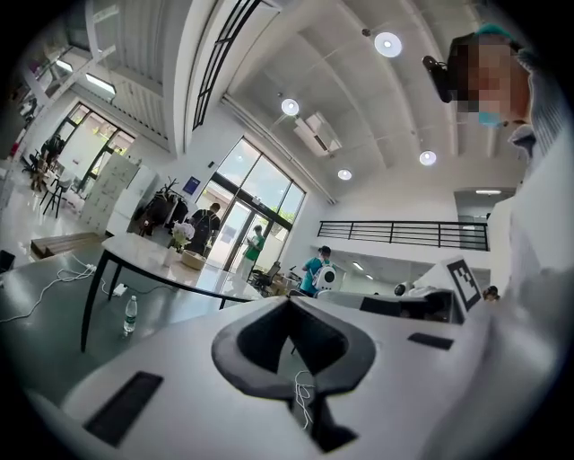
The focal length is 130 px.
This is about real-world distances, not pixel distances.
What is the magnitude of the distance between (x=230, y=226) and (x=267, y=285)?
2187 millimetres

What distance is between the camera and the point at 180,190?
2926 mm

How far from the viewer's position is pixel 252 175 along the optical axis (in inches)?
178.06

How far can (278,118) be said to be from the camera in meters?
4.33

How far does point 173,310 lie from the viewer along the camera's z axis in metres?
1.24

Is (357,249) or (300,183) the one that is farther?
(300,183)

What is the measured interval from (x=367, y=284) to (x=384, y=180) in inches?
220.68

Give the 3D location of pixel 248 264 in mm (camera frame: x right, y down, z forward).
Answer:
(-946, 883, 3304)

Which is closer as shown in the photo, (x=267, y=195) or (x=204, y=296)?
(x=204, y=296)

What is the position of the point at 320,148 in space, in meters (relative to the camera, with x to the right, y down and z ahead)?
(1.208, -2.853, 4.276)

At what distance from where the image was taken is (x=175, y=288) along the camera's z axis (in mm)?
1741

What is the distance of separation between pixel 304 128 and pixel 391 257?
16.267 ft

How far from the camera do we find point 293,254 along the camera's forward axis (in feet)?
17.81

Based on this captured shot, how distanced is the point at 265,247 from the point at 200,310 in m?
3.39

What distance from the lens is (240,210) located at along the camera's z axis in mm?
4344

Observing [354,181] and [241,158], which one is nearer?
[241,158]

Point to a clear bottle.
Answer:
(131,315)

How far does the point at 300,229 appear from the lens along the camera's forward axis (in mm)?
5569
